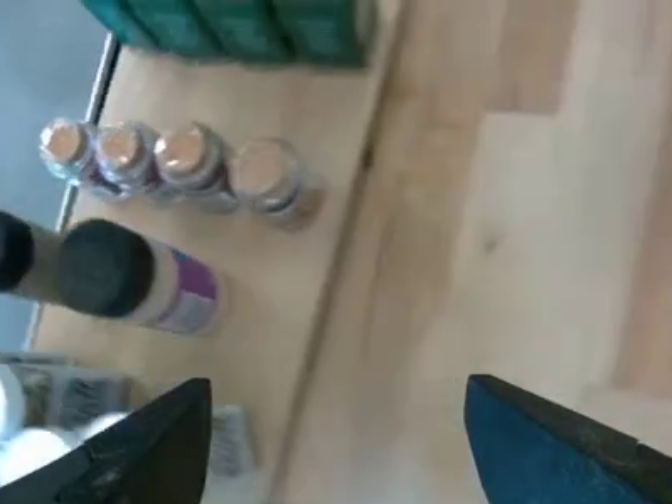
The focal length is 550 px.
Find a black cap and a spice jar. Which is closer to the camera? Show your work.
Black cap: pixel (105, 268), depth: about 24.5 cm
Spice jar: pixel (273, 187), depth: about 28.0 cm
Compare the depths: 24.5 < 28.0
Closer to the camera: black cap
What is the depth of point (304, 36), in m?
0.305
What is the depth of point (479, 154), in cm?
35.1
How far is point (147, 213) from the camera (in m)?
0.371
